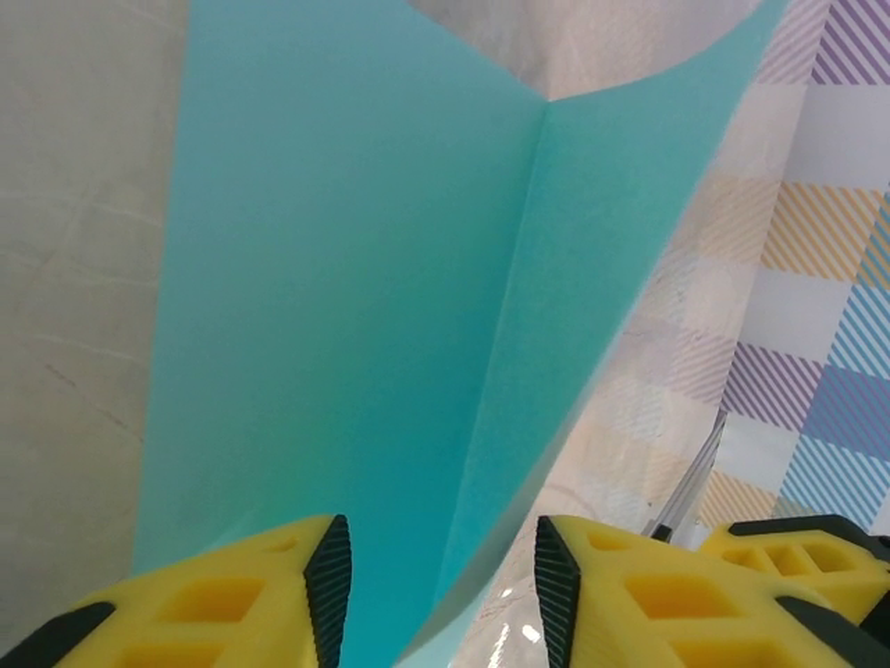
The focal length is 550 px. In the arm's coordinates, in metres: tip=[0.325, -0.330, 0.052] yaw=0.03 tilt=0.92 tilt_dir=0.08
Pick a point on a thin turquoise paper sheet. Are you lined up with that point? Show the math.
Thin turquoise paper sheet: at (351, 365)
Spot straight below the gripper: (313, 471)
Gap right in the image ~ 0.012 m
Gap up in the image ~ 0.020 m
Image right, in the arm's axes = (cos(yaw), sin(yaw)) = (cos(0.03), sin(0.03)) = (1.000, 0.030)
Image up, in the arm's axes = (-sin(yaw), cos(yaw)) = (-0.030, 1.000)
Move = gap right * image right + gap up * image up = 0.012 * (1.000, 0.030) + 0.020 * (-0.030, 1.000) = (0.011, 0.020) m
New position = tip + move = (0.325, -0.330) + (0.011, 0.020) = (0.336, -0.310) m
Length of the move = sqrt(0.011**2 + 0.020**2) = 0.023 m
Lined up (within 0.02 m)? 0.023 >= 0.02, so no
